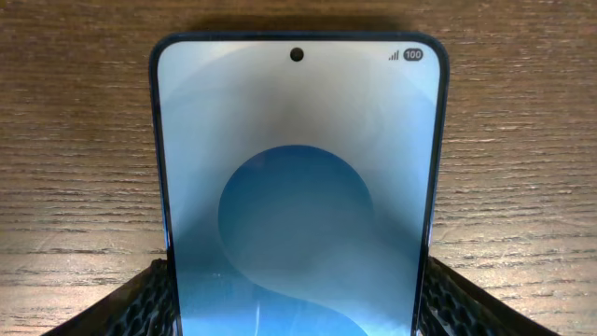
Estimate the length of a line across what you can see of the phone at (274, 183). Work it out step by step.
True size ~ 7.4 cm
Endpoints: (160, 183), (435, 183)
Size in pixels = 435 - 160 = 275 px
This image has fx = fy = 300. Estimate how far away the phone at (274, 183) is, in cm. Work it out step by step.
Depth = focal length * true size / size in pixels = 300 * 7.4 / 275 = 8.1 cm
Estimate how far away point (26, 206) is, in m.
0.094
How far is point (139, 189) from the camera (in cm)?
9.2
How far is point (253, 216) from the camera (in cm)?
8.4
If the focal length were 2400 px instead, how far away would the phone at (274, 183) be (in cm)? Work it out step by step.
Depth = focal length * true size / size in pixels = 2400 * 7.4 / 275 = 64.6 cm
